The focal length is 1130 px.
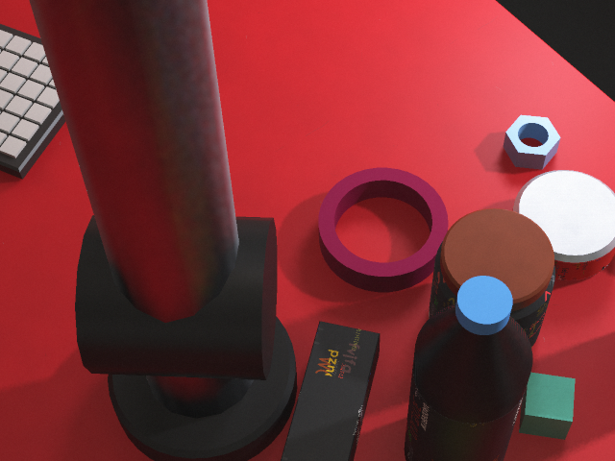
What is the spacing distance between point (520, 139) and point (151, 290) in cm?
41.6

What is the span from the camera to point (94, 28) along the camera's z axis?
0.472 meters

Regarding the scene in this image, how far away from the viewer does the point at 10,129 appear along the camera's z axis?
3.080 ft

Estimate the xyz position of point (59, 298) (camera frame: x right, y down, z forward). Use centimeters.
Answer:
(-19.1, 5.2, 87.0)

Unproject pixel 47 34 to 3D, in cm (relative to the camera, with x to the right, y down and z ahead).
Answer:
(-11.3, -8.5, 49.2)

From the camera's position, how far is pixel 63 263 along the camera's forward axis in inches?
34.92

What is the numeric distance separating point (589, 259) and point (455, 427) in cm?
22.5

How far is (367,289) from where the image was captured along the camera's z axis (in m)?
0.864

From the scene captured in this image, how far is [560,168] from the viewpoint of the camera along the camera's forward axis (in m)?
0.921

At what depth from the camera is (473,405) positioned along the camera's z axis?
0.645 m

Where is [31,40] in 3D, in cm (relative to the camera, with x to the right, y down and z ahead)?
(-24.2, -16.6, 99.5)

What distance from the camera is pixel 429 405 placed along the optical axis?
0.672 m

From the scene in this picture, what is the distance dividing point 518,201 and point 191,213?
35.5cm

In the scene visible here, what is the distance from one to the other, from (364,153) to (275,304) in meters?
0.231

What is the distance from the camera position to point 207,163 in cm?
57.1

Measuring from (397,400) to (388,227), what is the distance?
14.9 cm

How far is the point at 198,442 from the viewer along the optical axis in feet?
2.514

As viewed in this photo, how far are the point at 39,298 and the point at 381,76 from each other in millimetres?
345
